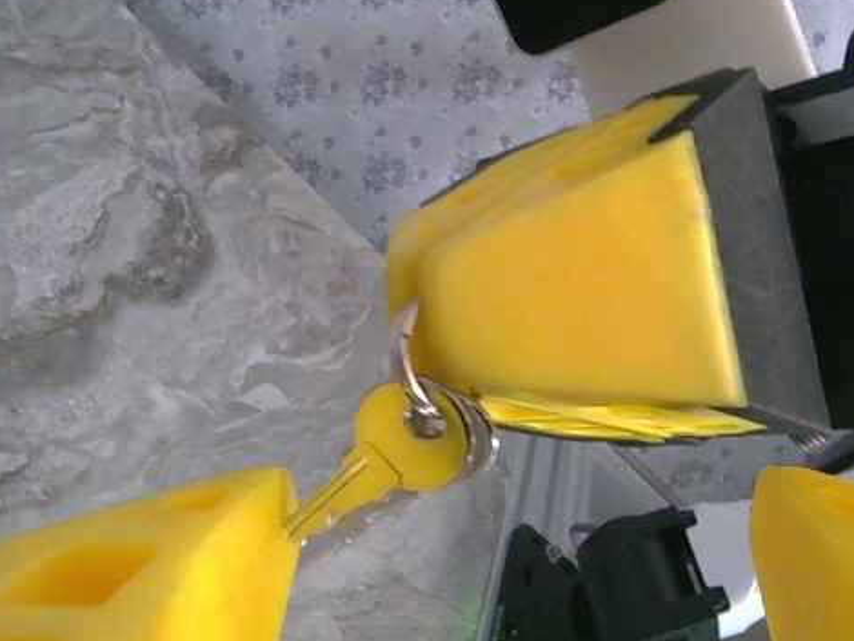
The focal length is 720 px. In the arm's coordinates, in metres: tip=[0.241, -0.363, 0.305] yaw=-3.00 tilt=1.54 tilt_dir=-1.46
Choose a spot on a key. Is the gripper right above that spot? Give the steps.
Key: pixel (389, 460)
Where the gripper would land: (524, 507)
Gap right in the image ~ -0.020 m
Gap up in the image ~ -0.002 m
Image right, in the arm's axes = (cos(yaw), sin(yaw)) = (cos(-3.00), sin(-3.00)) = (-0.990, -0.141)
Image up, in the arm's axes = (-sin(yaw), cos(yaw)) = (0.141, -0.990)
Move = gap right * image right + gap up * image up = -0.020 * (-0.990, -0.141) + (-0.002) * (0.141, -0.990) = (0.020, 0.005) m
New position = tip + move = (0.241, -0.363) + (0.020, 0.005) = (0.261, -0.358) m
Length of the move = sqrt(0.020**2 + 0.005**2) = 0.021 m
Lined up (within 0.02 m)? 0.021 >= 0.02, so no
